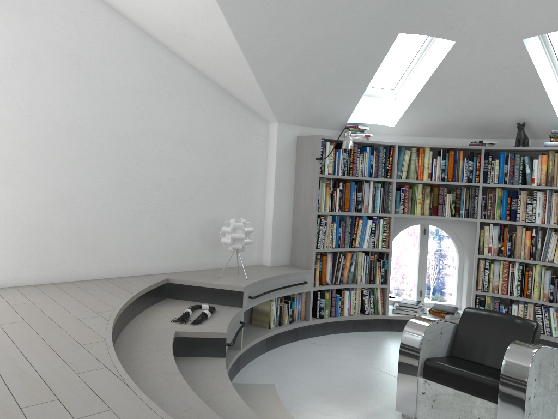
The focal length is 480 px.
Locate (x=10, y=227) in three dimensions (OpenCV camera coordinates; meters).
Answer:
(-1.96, 0.23, 3.51)

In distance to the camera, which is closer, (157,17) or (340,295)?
(157,17)

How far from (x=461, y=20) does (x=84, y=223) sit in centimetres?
360

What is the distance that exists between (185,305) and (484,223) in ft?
11.3

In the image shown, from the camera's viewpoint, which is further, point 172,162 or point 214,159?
point 214,159

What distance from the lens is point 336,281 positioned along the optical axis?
5.11 meters

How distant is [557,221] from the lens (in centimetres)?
484

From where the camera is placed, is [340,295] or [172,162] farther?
[340,295]

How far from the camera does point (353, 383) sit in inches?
151

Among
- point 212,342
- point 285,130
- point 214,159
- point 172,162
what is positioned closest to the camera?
point 212,342

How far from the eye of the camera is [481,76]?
4692 millimetres

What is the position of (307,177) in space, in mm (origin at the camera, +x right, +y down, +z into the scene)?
(294, -184, 4957)

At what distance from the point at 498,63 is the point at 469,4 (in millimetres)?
747

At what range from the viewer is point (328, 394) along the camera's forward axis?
3605mm

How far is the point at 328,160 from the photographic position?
4942 millimetres

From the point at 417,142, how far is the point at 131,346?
3.94 m

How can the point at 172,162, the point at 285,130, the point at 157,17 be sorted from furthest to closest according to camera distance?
the point at 285,130 > the point at 172,162 > the point at 157,17

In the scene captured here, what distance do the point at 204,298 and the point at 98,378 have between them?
200 cm

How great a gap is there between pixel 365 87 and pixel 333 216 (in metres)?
1.35

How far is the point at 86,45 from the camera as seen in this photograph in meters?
3.79

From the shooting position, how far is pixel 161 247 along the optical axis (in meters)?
4.30

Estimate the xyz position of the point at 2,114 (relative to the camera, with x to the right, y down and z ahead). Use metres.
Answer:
(-1.97, -0.57, 3.44)

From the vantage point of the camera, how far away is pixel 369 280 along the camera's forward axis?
5246 mm
